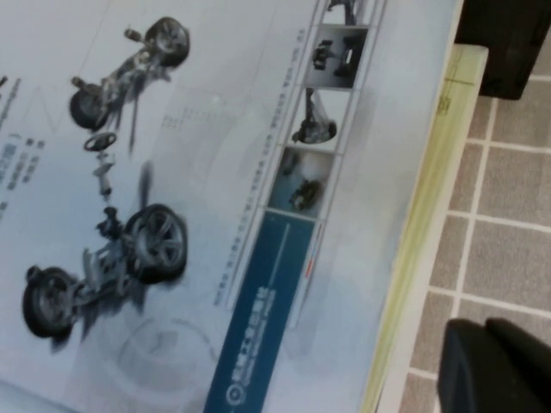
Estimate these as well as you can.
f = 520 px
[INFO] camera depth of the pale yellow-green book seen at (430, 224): 0.208 m
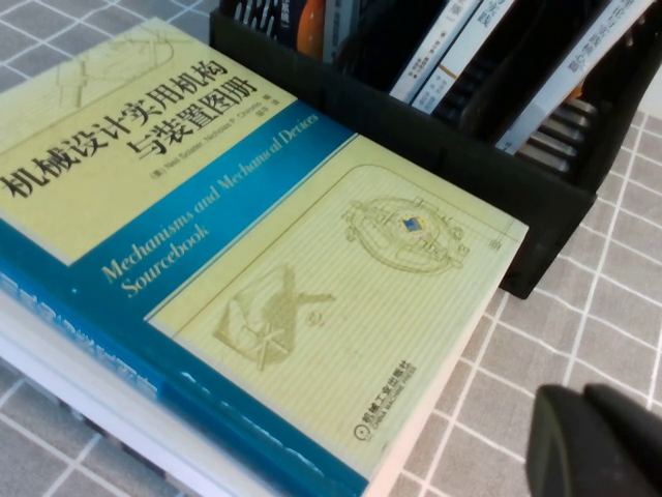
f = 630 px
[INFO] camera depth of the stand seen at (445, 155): 0.358 m
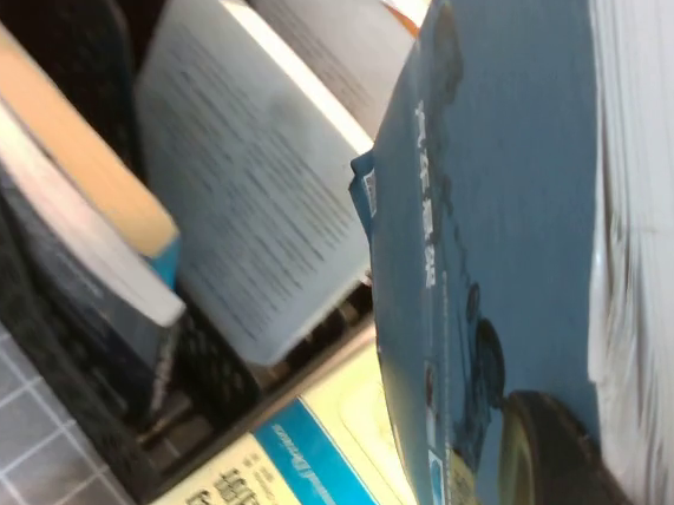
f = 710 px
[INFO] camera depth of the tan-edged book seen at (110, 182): 0.322 m
